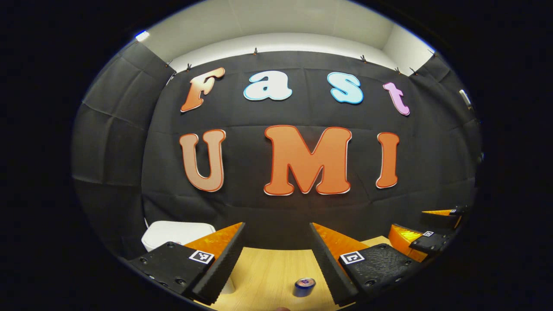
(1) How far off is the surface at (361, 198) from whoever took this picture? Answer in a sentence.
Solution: In camera coordinates, the surface at (361, 198) has a depth of 525 mm.
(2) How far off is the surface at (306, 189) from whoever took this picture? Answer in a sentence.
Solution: In camera coordinates, the surface at (306, 189) has a depth of 559 mm.
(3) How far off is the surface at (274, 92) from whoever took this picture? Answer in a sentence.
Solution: In camera coordinates, the surface at (274, 92) has a depth of 628 mm.
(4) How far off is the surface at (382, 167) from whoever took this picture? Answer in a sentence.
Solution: In camera coordinates, the surface at (382, 167) has a depth of 523 mm.
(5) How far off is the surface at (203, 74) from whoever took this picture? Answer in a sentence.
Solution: In camera coordinates, the surface at (203, 74) has a depth of 722 mm.
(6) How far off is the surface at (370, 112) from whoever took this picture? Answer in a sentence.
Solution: In camera coordinates, the surface at (370, 112) has a depth of 554 mm.
